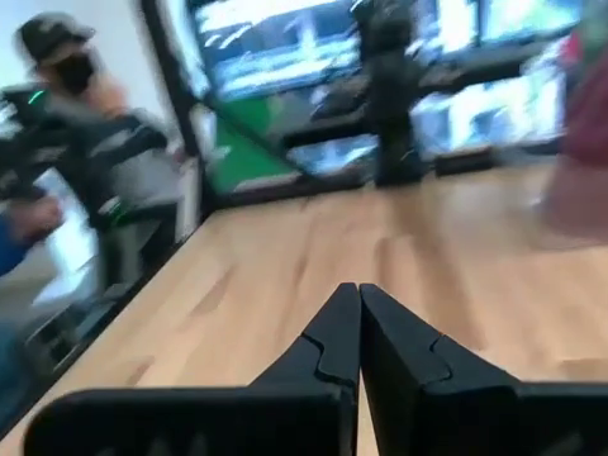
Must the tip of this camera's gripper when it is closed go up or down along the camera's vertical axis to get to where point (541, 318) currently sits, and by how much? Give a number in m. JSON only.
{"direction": "down", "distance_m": 0.058}

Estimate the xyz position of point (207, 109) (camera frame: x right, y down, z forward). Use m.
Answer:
(-0.172, -0.211, 0.744)

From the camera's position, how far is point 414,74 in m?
0.527

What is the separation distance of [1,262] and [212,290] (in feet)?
1.350

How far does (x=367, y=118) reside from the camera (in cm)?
71.0

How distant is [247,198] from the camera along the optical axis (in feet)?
2.648

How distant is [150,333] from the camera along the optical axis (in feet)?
1.491

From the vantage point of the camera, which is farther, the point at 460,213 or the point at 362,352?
the point at 460,213

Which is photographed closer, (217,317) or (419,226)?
(217,317)

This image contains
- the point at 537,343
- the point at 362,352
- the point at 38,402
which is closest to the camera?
the point at 362,352

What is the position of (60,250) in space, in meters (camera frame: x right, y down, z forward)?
(-1.731, 0.158, 2.998)

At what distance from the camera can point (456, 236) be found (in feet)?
1.649

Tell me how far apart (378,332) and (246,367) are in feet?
1.020

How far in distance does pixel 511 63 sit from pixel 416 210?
0.698 m

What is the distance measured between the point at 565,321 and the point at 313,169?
0.547 metres

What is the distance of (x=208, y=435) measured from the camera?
0.118 feet

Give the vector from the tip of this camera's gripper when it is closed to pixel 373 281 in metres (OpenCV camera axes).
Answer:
(0.061, 0.040, 0.342)

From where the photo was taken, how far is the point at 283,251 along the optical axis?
0.576 meters

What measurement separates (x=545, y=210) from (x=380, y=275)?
202mm

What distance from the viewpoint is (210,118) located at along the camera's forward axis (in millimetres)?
764

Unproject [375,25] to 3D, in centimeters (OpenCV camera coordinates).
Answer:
(9.8, -27.4, 55.4)

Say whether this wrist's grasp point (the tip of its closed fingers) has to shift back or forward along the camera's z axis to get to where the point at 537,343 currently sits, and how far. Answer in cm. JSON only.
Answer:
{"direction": "forward", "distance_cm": 20.3}

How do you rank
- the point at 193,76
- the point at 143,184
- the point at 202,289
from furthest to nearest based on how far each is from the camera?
the point at 143,184 → the point at 193,76 → the point at 202,289

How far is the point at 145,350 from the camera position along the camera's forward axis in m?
0.428

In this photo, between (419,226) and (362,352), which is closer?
(362,352)

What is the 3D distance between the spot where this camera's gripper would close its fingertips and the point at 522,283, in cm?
34.1
